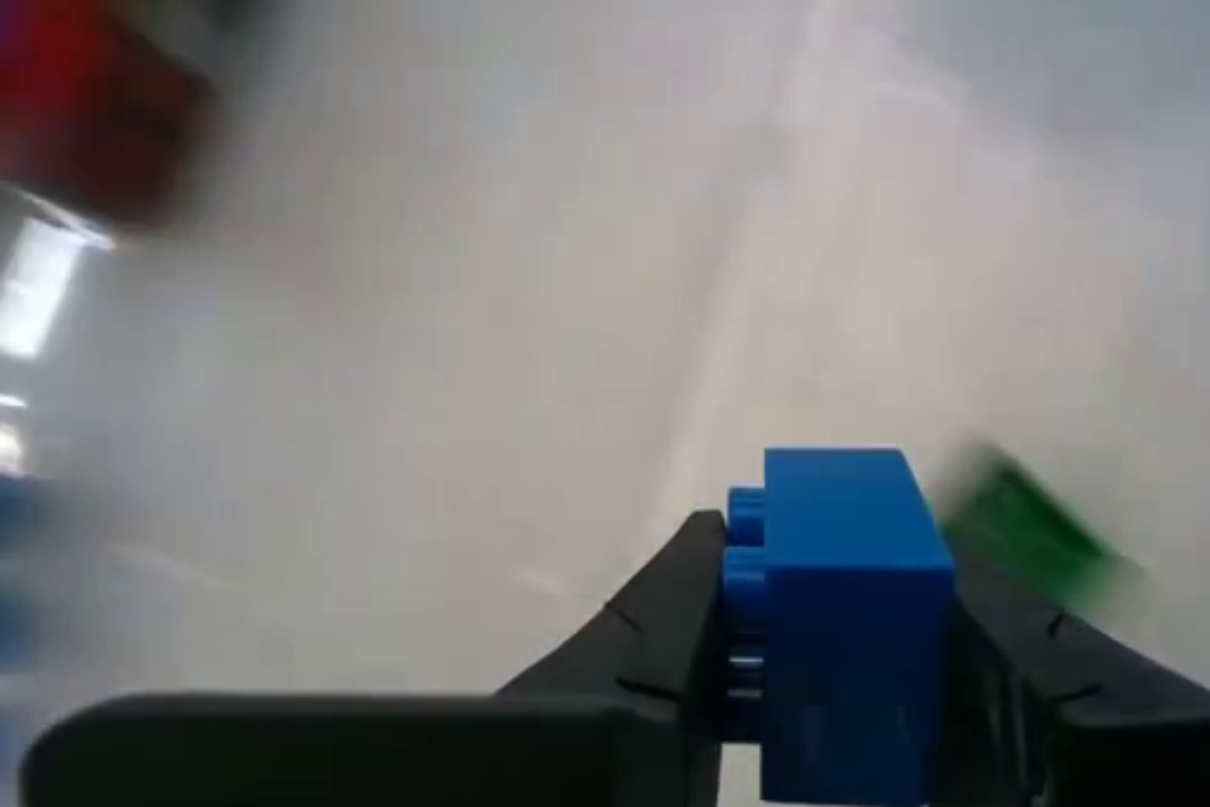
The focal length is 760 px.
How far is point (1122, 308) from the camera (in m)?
0.240
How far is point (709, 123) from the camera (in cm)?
29.1
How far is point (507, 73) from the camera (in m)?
0.320
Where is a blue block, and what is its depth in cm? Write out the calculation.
Location: (840, 618)
Endpoints: (732, 627), (946, 627)
Size in the image = 946 - 732 = 214 px
Real size ≈ 2.2 cm
Distance = focal length * real size / size in the image = 760 * 2.2 / 214 = 7.8 cm
